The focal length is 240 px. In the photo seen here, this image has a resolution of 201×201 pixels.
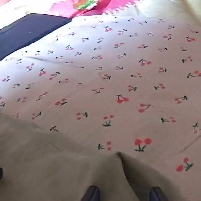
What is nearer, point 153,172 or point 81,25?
point 153,172

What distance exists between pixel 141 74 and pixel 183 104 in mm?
78

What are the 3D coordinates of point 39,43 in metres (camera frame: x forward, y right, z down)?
(0.467, -0.120, -0.114)

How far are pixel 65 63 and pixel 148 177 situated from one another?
26.1cm

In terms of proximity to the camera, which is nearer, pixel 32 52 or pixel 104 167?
pixel 104 167

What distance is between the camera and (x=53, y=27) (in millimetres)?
538

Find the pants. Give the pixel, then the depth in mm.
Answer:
(47, 163), 200 mm

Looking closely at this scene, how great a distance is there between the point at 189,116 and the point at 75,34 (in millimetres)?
297

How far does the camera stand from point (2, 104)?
1.077 ft

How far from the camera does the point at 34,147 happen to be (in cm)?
21.9

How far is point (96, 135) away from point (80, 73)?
123 mm

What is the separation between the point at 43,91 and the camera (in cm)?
31.8

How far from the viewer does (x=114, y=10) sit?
51.4cm

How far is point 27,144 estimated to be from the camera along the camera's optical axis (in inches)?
8.87

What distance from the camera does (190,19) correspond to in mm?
385

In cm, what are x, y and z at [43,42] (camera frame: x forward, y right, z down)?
(45.9, -11.0, -11.2)

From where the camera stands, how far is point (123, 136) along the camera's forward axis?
21.7 cm

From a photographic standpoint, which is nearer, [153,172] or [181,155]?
[153,172]
